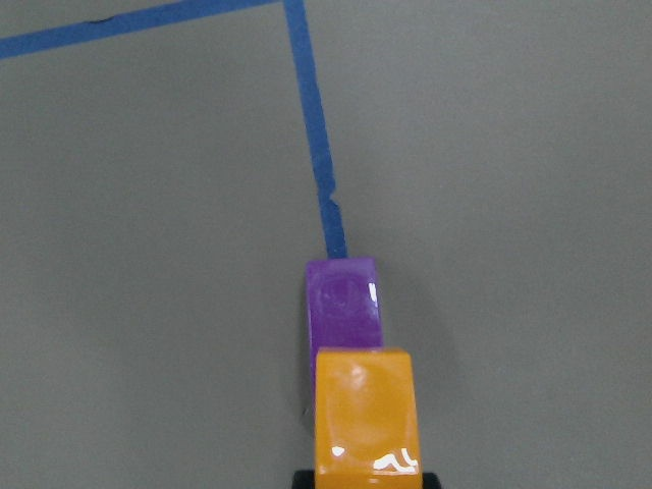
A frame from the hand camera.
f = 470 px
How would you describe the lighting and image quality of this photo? The photo is rather dim and slightly grainy, with soft detail.
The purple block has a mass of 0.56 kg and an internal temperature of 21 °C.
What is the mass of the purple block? 0.56 kg
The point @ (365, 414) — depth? 0.15 m
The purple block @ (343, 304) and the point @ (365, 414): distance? 0.06 m
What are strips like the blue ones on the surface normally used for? marking or masking areas
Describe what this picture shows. An orange block and a purple block are seen from above over a plain grey surface marked with blue lines, with dark gripper tips at the bottom edge.
